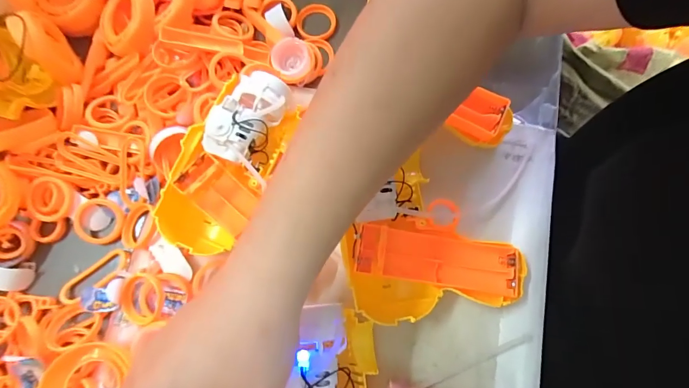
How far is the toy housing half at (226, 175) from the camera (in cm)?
26.2
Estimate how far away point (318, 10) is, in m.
0.31
